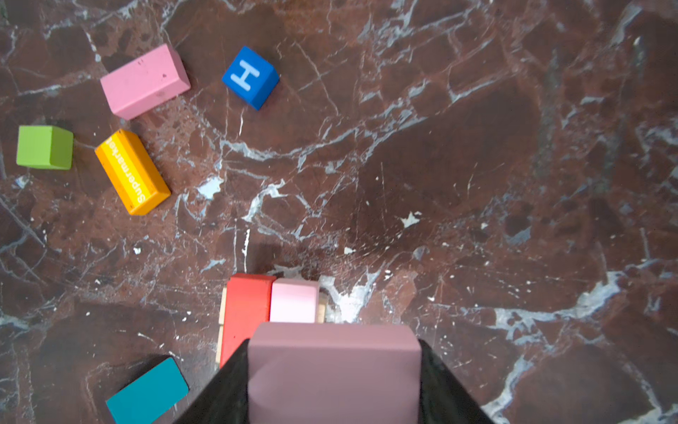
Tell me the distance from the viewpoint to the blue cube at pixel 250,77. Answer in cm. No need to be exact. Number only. 18
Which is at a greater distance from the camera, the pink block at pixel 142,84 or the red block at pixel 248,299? pink block
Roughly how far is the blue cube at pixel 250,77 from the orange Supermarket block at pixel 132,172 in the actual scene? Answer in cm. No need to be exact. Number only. 11
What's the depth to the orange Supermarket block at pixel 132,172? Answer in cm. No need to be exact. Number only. 18
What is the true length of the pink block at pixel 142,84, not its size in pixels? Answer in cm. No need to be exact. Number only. 6
